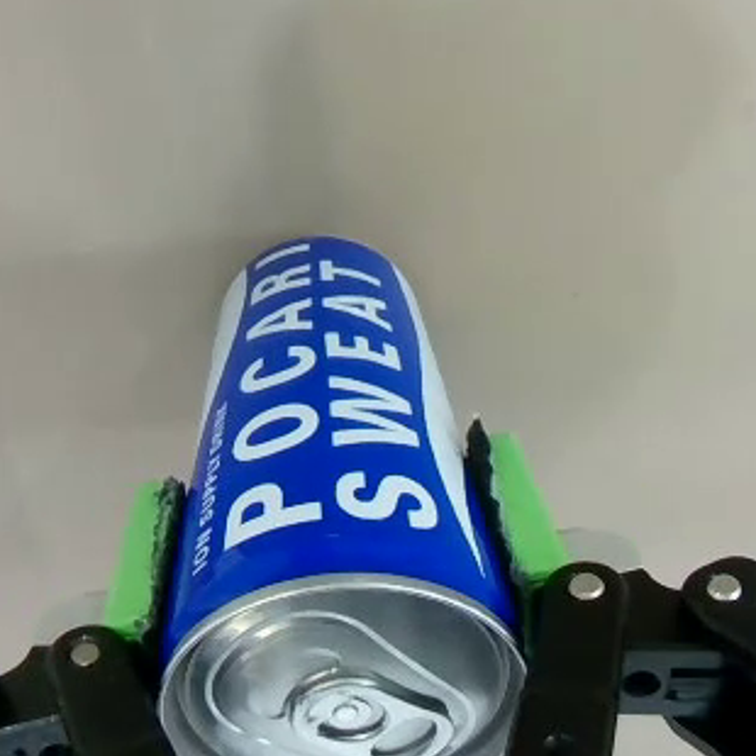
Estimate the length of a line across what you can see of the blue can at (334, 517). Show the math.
Actual size ≈ 4.4 cm
Edge pixels: (179, 535), (477, 501)
Apparent size = √((477 - 179)² + (535 - 501)²) = 300 px
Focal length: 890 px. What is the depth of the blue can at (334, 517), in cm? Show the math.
Distance from the camera = focal length × actual size / apparent size = 890 × 4.4 / 300 = 13.1 cm
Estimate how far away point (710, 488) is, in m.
0.252
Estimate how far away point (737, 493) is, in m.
0.253
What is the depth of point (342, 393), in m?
0.142
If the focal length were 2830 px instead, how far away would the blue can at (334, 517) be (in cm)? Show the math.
Distance from the camera = focal length × actual size / apparent size = 2830 × 4.4 / 300 = 41.5 cm
